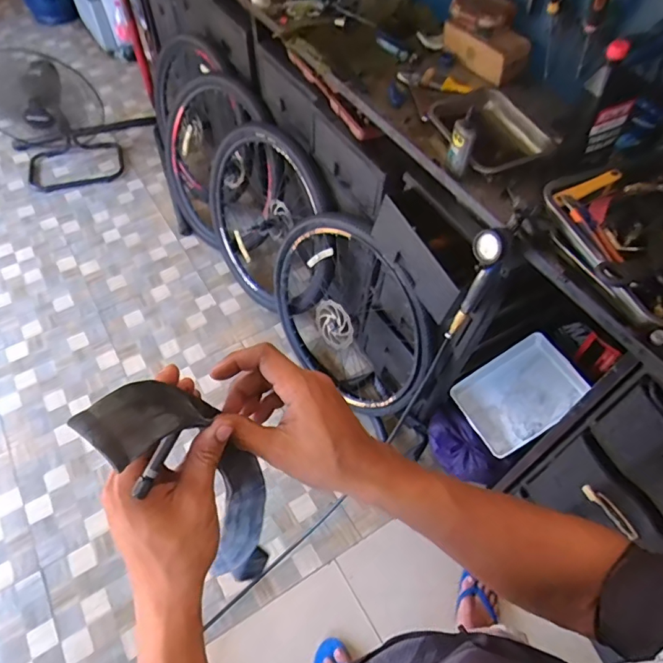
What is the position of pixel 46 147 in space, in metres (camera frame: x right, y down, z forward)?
(-1.351, -0.873, 2.305)

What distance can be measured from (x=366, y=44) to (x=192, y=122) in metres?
0.89

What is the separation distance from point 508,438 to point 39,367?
5.154ft

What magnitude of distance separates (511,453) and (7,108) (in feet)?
8.38

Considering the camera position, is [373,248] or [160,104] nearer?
[373,248]

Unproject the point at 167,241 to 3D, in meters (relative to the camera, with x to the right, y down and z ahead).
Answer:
(-0.692, -0.379, 2.050)

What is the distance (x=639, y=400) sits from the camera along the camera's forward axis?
0.79 m

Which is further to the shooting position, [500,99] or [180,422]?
[500,99]

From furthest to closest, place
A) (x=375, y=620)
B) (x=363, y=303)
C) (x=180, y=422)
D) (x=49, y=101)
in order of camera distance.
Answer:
(x=49, y=101)
(x=363, y=303)
(x=375, y=620)
(x=180, y=422)

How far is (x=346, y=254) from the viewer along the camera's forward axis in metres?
1.47

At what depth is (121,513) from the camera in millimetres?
309

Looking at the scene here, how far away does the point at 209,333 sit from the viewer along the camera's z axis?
5.890 feet

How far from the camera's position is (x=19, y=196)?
2168 mm

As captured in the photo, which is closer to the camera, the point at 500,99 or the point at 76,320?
the point at 500,99

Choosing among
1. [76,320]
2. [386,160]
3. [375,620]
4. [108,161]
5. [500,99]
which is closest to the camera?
[500,99]

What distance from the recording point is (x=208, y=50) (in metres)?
1.77

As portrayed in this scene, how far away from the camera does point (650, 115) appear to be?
39.56 inches

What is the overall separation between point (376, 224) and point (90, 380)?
114.9 centimetres

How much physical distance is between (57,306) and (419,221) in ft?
4.66

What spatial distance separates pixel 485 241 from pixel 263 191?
111.6cm

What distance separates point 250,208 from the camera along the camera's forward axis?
195.7 cm

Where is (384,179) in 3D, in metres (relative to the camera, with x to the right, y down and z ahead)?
(0.128, -0.365, 1.163)

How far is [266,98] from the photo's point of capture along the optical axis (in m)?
1.61
